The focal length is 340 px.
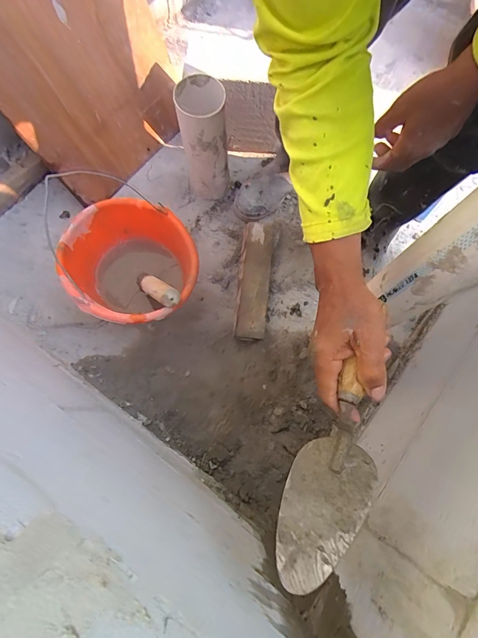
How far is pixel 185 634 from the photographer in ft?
0.716

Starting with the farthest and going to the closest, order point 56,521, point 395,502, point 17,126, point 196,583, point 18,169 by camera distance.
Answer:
point 18,169
point 17,126
point 196,583
point 395,502
point 56,521

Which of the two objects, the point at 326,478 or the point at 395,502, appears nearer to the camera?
the point at 326,478

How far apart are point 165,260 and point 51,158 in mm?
293

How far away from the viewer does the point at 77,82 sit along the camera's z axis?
651 millimetres

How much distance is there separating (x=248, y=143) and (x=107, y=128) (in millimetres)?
323

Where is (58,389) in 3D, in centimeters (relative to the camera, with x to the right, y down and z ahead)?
(-31.1, 12.2, 58.8)

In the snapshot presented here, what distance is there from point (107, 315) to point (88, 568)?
0.422 meters

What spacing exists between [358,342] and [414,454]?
0.761ft

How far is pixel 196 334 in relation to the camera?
0.729m

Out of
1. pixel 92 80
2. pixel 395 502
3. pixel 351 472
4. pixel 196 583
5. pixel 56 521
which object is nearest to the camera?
pixel 56 521

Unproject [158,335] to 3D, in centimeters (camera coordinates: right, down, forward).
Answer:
(-17.3, 3.5, 73.2)

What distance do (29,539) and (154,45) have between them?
35.12 inches

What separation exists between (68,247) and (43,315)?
0.688ft

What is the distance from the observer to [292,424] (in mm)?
687

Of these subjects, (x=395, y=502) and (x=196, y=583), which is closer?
(x=395, y=502)

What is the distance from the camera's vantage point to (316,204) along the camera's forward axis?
0.331 metres

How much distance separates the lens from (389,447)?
19.76 inches

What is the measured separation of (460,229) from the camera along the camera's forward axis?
0.296 meters

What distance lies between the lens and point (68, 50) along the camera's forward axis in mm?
616

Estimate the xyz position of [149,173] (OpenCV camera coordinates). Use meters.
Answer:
(-0.218, -0.354, 0.826)

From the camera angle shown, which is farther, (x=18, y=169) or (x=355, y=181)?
(x=18, y=169)

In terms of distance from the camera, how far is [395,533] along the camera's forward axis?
1.182ft
